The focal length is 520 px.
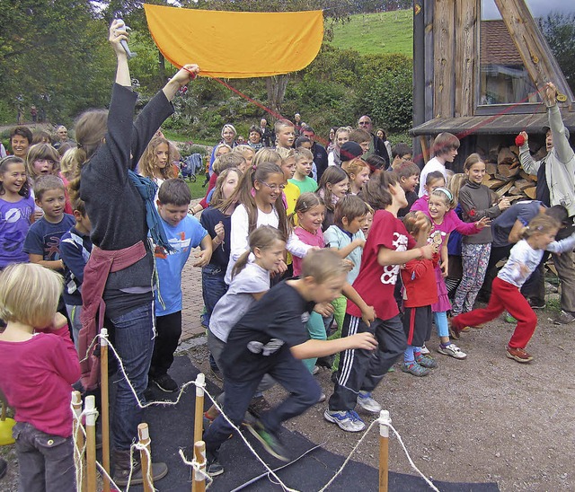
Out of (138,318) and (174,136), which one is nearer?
(138,318)

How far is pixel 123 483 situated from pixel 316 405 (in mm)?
1674

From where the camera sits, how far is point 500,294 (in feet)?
16.4

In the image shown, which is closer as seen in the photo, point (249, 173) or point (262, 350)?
point (262, 350)

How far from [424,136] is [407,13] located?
45561mm

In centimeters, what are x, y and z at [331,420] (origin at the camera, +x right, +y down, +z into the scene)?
(34, 134, 396)

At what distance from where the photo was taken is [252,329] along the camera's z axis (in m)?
2.89

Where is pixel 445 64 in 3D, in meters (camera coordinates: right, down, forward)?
(2.36, -2.72, 7.76)

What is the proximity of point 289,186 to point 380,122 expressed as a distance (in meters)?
18.7

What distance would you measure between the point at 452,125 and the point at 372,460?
5.30 meters

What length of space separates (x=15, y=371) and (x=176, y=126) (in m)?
29.0

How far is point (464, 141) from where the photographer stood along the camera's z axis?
7.52 meters

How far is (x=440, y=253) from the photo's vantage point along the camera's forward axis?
534cm

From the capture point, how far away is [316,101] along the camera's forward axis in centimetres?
2814

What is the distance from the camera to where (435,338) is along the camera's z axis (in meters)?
5.63

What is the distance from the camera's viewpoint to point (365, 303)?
368cm

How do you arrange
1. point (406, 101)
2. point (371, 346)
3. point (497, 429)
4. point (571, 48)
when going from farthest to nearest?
point (406, 101) → point (571, 48) → point (497, 429) → point (371, 346)

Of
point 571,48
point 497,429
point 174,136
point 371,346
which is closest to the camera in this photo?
point 371,346

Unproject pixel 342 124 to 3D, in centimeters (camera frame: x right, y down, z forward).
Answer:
(270, -596, 2538)

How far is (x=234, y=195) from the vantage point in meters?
4.21

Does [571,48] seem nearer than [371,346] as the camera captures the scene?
No

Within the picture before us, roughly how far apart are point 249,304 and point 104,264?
0.90 metres

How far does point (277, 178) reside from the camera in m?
3.92
